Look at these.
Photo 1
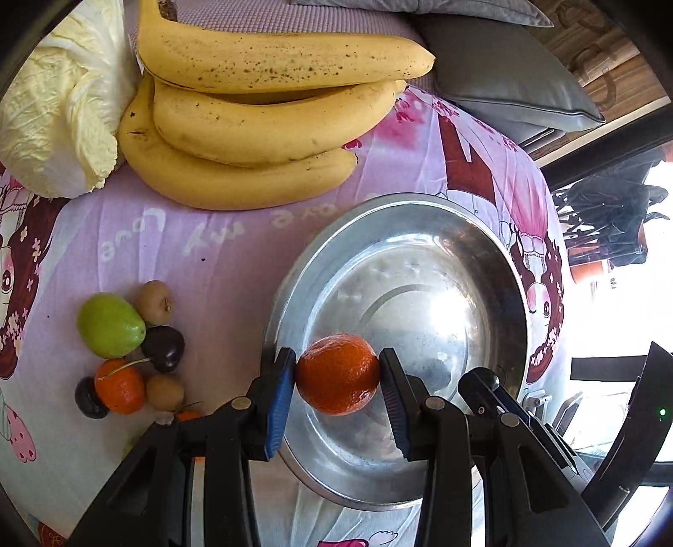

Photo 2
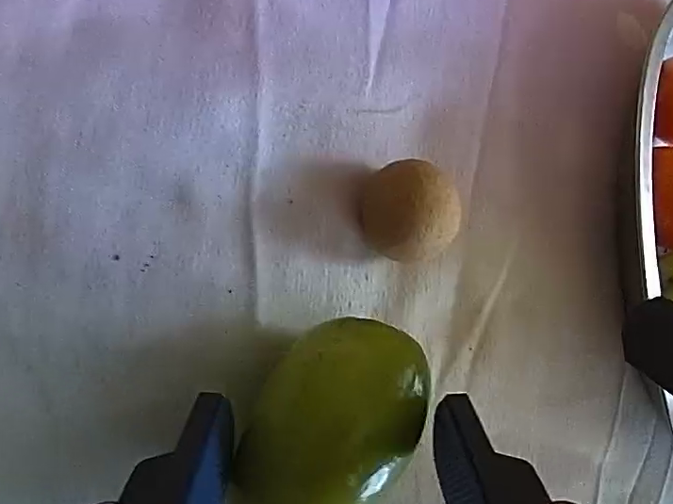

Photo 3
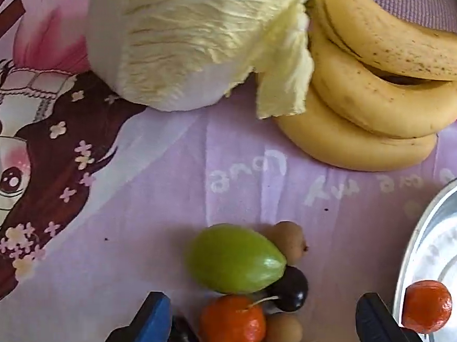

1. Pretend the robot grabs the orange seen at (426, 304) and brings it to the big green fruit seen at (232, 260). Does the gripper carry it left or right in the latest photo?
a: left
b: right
a
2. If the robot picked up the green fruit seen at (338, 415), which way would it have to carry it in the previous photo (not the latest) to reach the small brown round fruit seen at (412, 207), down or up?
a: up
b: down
a
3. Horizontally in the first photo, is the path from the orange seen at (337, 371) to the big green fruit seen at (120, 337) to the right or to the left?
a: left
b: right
a
